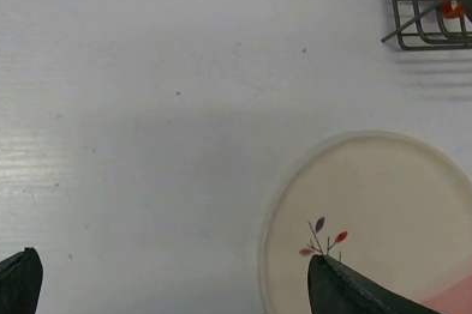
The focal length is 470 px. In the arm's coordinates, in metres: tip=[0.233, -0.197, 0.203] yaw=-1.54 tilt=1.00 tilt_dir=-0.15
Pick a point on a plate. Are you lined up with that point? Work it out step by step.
Plate: pixel (381, 203)
Going straight down, the gripper lands at: (112, 254)
Error right in the image ≈ 0.217 m
Error up in the image ≈ 0.044 m
Image right, in the arm's axes = (cos(yaw), sin(yaw)) = (cos(-1.54), sin(-1.54)) = (0.031, -1.000)
Image up, in the arm's axes = (-sin(yaw), cos(yaw)) = (1.000, 0.031)
Move = error right × image right + error up × image up = 0.217 × (0.031, -1.000) + 0.044 × (1.000, 0.031) = (0.051, -0.216) m
New position = tip + move = (0.233, -0.197) + (0.051, -0.216) = (0.284, -0.413) m
Distance to move = √(0.051² + (-0.216)²) = 0.222 m
Lined up (within 0.02 m)? 0.222 ≥ 0.02, so no
